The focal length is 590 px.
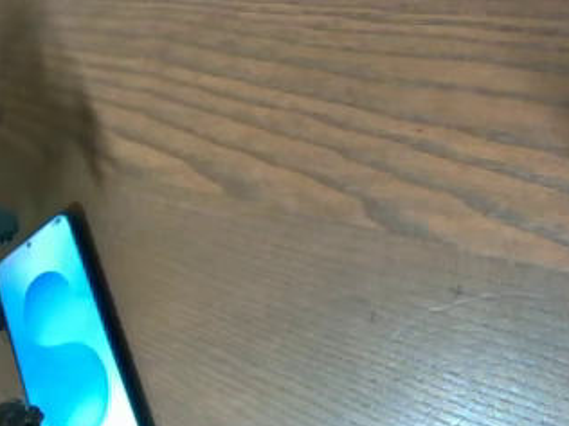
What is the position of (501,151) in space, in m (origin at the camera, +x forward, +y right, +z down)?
(0.220, 0.083, -0.023)

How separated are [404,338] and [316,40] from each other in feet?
0.467

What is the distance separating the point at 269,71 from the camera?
11.38 inches

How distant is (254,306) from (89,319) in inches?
4.31

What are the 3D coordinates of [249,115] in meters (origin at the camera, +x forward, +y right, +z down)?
(0.293, -0.017, -0.048)

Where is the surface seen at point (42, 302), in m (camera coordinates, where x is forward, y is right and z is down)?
(0.355, -0.145, 0.054)

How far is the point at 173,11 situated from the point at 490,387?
25.6 cm

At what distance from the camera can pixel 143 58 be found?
1.126 feet

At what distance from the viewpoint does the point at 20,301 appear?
0.366m

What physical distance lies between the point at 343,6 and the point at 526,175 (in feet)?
0.381

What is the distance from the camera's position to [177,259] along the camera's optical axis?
0.312m

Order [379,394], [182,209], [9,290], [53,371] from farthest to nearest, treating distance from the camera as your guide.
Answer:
[9,290], [53,371], [182,209], [379,394]

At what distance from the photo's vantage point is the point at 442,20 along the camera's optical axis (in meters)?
0.239

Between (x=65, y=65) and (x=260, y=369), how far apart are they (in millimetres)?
242

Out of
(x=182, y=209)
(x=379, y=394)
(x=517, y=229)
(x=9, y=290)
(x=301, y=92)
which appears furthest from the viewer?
(x=9, y=290)

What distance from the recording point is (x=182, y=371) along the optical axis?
0.989 feet

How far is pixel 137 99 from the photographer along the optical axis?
13.48 inches

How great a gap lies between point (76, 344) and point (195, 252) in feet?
0.316

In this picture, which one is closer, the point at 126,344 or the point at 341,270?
the point at 341,270

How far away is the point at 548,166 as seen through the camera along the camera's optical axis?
210 millimetres

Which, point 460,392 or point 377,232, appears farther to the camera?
point 377,232

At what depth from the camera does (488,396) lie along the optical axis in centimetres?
21.4
